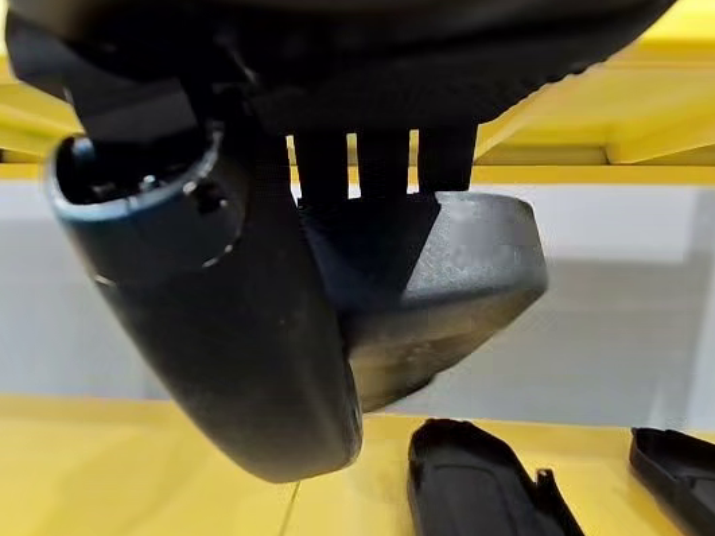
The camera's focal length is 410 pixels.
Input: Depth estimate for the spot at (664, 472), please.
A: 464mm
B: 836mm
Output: A
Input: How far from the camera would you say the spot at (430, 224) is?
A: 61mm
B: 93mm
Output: B
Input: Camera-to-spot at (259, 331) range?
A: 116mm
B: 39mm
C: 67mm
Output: C
